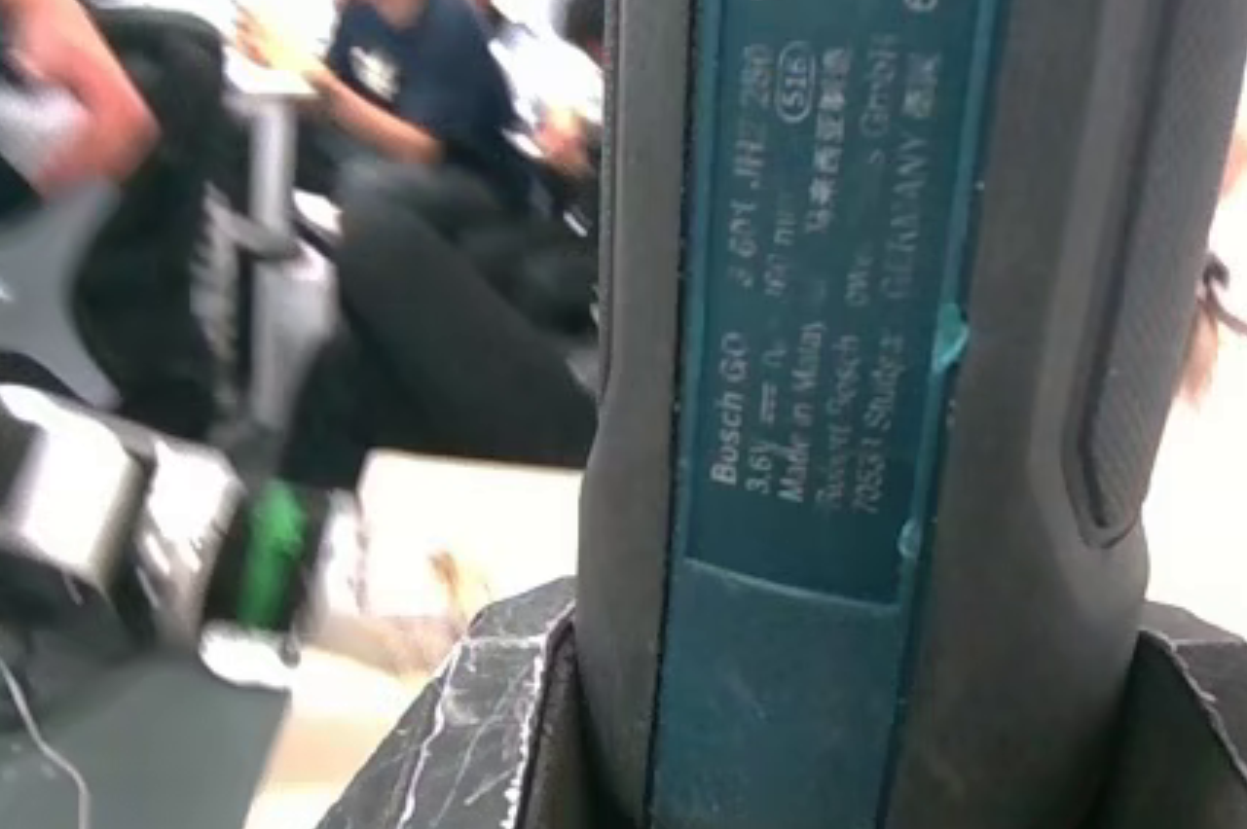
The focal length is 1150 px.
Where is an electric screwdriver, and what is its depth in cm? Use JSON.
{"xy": [930, 45], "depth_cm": 5.4}
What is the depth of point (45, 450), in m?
0.335
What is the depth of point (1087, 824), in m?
0.079
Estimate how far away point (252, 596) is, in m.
0.368
